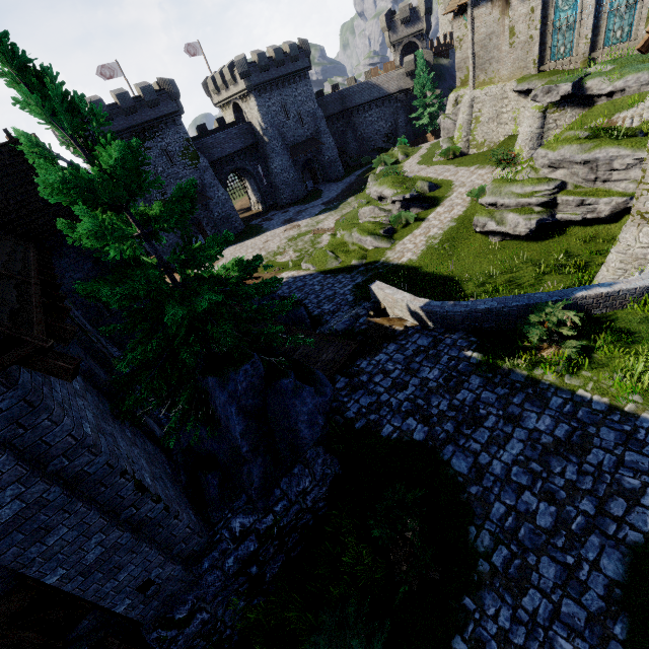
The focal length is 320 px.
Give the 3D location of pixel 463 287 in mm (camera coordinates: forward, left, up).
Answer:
(15141, -6506, 1727)

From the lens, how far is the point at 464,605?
6.13 m

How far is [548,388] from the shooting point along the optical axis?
25.5 ft

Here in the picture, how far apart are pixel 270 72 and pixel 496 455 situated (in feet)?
162

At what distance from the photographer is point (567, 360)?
26.1ft

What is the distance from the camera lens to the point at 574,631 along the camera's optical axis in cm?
543

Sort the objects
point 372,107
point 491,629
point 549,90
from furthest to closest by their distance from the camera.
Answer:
1. point 372,107
2. point 549,90
3. point 491,629

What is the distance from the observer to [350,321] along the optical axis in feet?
40.5

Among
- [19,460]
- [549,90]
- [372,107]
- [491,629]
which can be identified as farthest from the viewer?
[372,107]

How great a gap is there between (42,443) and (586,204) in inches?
772

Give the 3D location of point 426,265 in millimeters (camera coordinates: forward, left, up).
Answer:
(17672, -5550, 3231)

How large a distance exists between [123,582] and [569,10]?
35.0 m

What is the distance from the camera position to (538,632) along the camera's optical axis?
5.59m

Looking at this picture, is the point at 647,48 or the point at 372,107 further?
the point at 372,107

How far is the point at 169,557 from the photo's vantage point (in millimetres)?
5898

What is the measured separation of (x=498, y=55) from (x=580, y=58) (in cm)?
567

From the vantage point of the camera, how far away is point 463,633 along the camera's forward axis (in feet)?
19.5

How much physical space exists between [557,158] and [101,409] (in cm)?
1964

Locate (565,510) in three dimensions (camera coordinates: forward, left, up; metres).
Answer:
(6.18, -4.59, -3.55)

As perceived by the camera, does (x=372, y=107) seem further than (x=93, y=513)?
Yes

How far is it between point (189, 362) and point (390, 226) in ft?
61.1

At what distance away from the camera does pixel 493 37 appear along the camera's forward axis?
2448 centimetres

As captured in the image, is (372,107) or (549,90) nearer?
(549,90)
